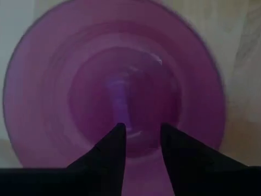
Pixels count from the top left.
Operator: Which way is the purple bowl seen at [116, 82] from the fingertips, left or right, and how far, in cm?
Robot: 2.0 cm left
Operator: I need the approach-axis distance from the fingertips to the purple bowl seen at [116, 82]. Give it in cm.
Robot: ~3.6 cm
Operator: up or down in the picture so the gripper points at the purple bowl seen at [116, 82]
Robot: up
